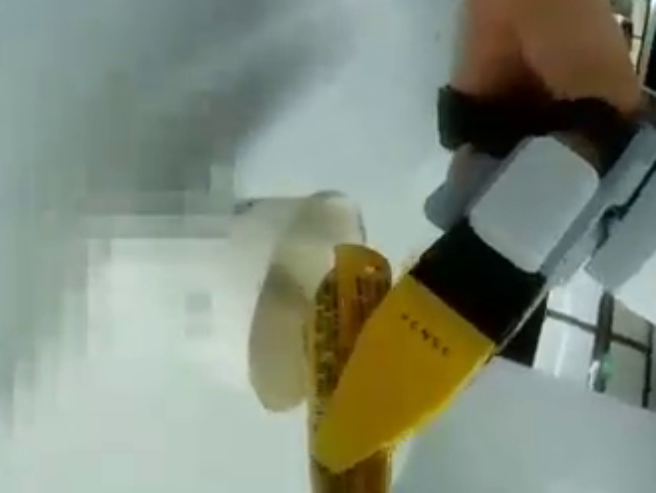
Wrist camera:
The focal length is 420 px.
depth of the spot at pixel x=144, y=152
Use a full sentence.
Along the camera's viewing axis, the spot at pixel x=144, y=152 is 141mm out.

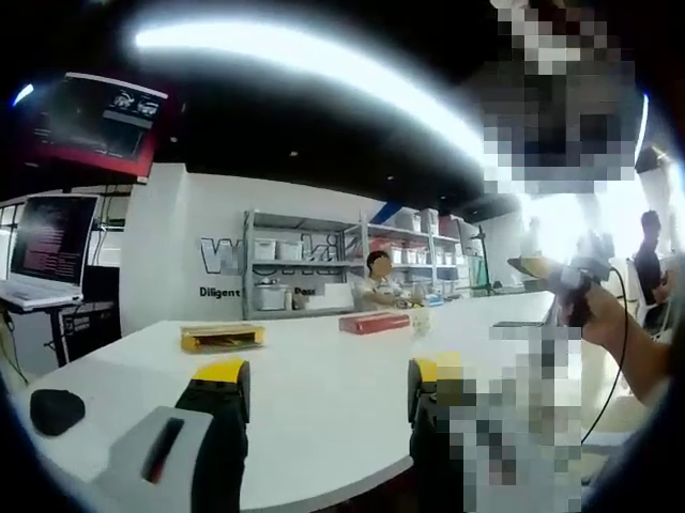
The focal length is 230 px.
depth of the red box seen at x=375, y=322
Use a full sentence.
Along the camera's viewing axis, the red box seen at x=375, y=322 is 794mm out.

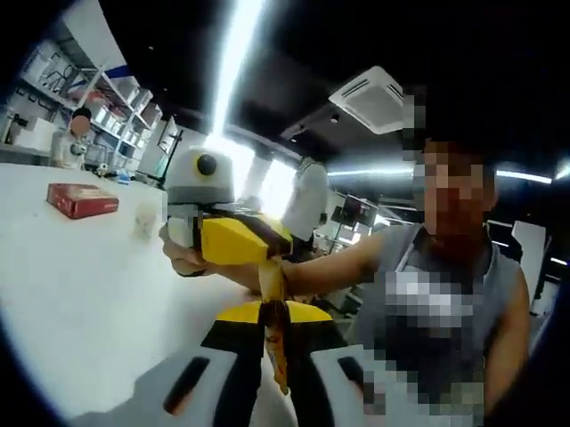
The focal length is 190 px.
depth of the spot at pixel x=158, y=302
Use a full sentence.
Along the camera's viewing axis, the spot at pixel x=158, y=302 is 212mm out.

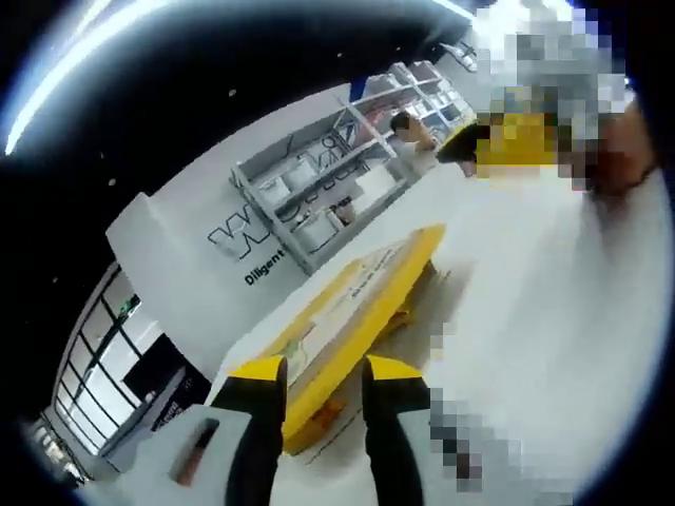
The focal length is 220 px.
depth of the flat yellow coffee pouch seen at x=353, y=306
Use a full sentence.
Along the camera's viewing axis, the flat yellow coffee pouch seen at x=353, y=306 is 209mm out.

